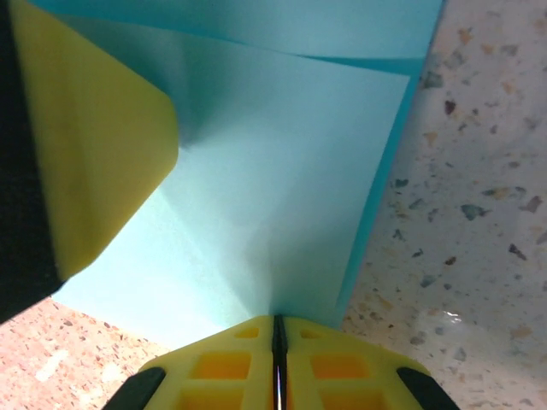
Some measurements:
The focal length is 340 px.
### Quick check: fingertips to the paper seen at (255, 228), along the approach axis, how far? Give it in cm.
~0.5 centimetres

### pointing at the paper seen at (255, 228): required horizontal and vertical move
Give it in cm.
left 0.6 centimetres, up 3.0 centimetres

